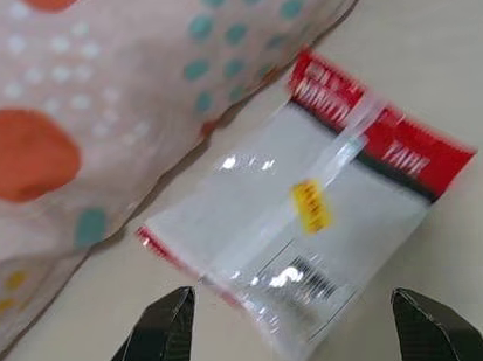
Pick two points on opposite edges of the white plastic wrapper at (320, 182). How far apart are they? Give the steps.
Physical span ≈ 15.7 cm
Edges: (223, 295), (388, 104)
Span in the image = √((388 - 223)² + (295 - 104)²) = 252 px
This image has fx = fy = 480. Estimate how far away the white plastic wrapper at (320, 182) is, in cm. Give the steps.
Depth = focal length × physical span / span in the image = 480 × 15.7 / 252 = 29.9 cm
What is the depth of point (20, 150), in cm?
24.3
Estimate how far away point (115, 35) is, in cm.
23.3
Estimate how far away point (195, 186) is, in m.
0.321
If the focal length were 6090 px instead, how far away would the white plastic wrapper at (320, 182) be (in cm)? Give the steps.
Depth = focal length × physical span / span in the image = 6090 × 15.7 / 252 = 379.4 cm
